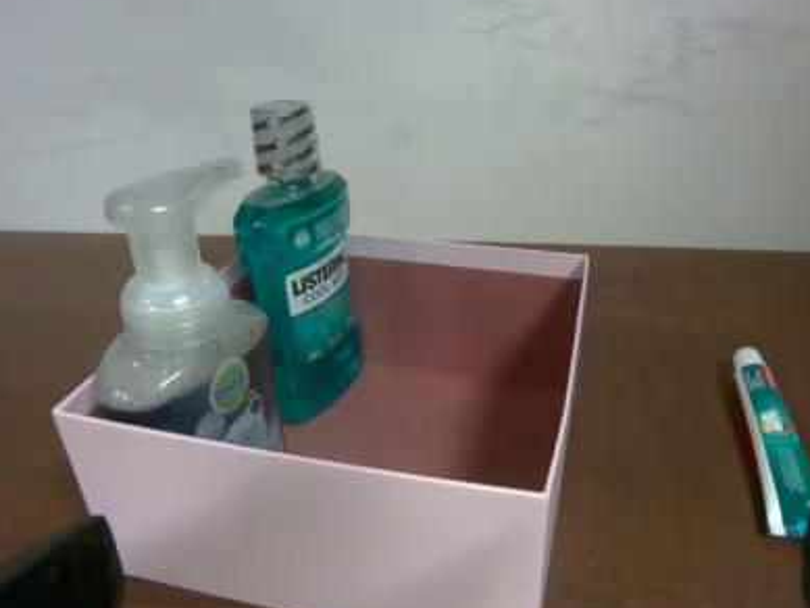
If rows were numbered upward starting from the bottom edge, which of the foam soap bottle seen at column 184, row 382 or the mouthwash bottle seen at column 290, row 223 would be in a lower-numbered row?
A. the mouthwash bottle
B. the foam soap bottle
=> B
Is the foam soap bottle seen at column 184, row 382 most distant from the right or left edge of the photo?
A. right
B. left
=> A
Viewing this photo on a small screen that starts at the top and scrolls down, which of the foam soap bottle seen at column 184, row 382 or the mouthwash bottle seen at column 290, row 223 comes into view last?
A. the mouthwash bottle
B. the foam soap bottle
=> B
